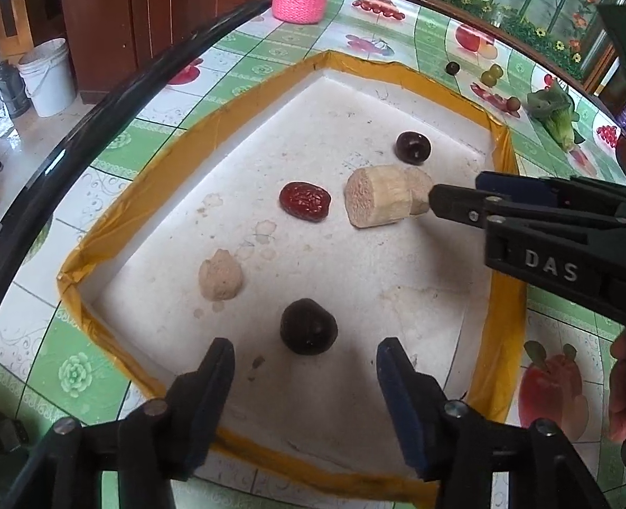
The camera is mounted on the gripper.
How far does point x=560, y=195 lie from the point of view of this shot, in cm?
It's about 14.3 centimetres away.
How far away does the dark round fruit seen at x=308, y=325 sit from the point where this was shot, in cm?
Its depth is about 13.7 centimetres.
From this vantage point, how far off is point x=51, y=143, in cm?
Estimated at 110.2 centimetres.
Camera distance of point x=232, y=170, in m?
It's about 0.197 metres away.
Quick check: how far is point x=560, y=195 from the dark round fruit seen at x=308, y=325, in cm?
Estimated: 15.6 centimetres.
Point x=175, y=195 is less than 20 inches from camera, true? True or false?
true
